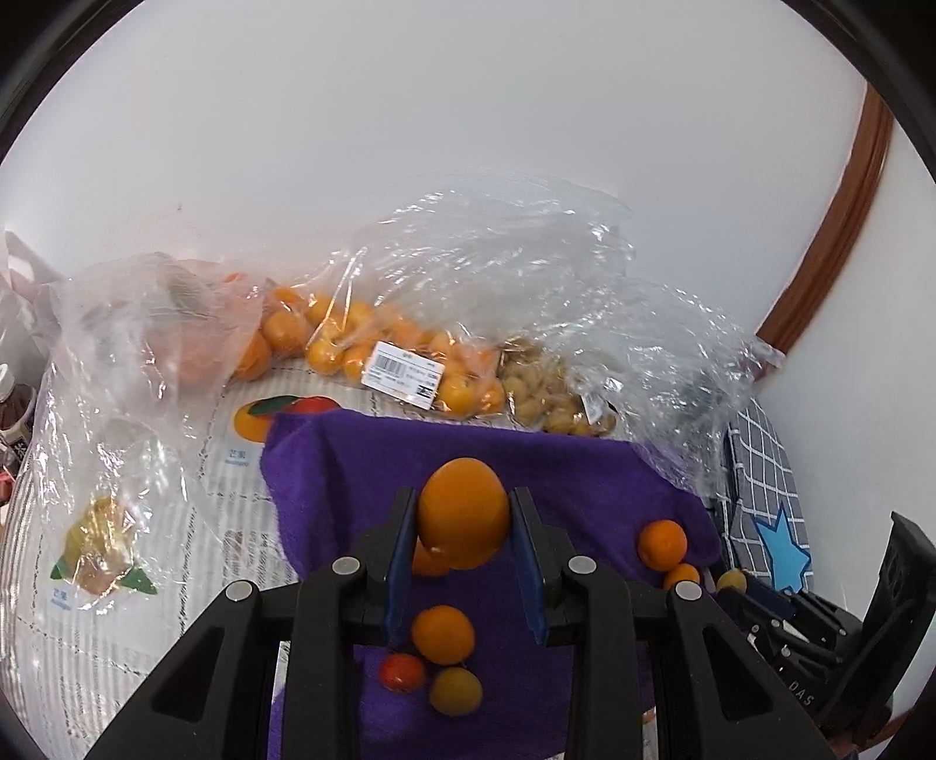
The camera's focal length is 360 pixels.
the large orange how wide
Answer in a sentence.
To grasp the large orange, the gripper must open about 0.028m.

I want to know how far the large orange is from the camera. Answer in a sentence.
Measured from the camera, the large orange is 0.105m away.

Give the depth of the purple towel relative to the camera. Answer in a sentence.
The purple towel appears at a camera distance of 0.215m.

